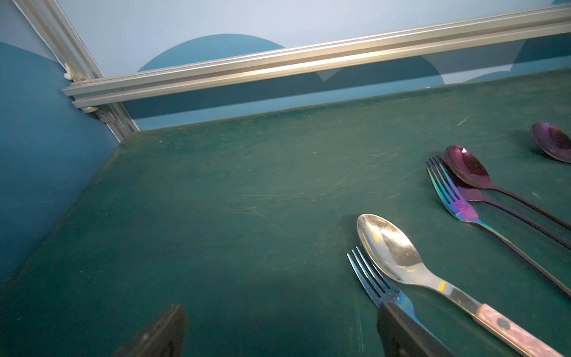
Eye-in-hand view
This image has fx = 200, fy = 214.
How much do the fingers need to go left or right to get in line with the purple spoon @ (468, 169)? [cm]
My estimate is 20.4 cm to the right.
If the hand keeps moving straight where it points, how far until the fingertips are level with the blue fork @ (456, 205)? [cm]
Still 11.0 cm.
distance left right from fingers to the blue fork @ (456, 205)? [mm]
Roughly 176 mm to the right.
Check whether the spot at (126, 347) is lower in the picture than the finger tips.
Yes.
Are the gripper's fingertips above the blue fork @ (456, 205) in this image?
No.
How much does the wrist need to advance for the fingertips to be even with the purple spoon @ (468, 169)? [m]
Approximately 0.142 m.
